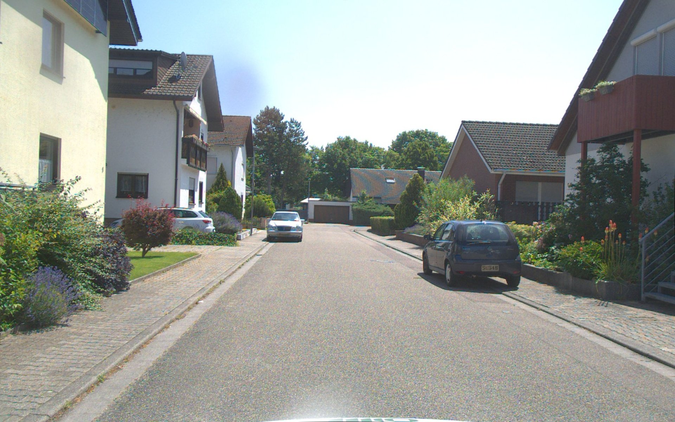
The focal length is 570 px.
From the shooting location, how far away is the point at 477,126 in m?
31.1

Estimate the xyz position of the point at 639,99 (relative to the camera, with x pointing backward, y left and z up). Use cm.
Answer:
(-1268, -663, 231)

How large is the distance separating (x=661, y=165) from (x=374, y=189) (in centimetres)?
5764

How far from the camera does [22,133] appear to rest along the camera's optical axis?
1236cm

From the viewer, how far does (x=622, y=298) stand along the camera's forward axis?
34.6 ft

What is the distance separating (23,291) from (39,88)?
27.2ft

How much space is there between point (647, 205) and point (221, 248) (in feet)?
46.0

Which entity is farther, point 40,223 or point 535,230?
point 535,230

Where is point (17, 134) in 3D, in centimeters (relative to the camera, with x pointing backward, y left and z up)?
(-1214, 696, 148)

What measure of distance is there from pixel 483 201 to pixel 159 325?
23.5m

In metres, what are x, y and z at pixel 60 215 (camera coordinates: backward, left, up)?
(-8.24, 4.10, -0.10)

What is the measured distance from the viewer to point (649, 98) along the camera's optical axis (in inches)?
499

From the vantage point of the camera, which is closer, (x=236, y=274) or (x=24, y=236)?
(x=24, y=236)

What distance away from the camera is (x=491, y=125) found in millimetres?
31263

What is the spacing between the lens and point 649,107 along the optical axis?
12.6 meters

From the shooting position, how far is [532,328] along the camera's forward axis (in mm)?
7693

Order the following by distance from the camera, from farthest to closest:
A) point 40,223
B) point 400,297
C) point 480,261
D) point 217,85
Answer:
point 217,85
point 480,261
point 400,297
point 40,223

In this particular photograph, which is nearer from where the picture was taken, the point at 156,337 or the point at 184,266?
the point at 156,337

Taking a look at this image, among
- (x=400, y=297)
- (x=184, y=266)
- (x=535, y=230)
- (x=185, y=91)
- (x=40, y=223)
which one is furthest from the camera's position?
(x=185, y=91)

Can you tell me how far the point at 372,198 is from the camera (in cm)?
6987

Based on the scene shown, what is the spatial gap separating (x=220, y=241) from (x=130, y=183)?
751cm

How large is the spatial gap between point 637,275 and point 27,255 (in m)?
10.4

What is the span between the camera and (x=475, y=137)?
2965 cm
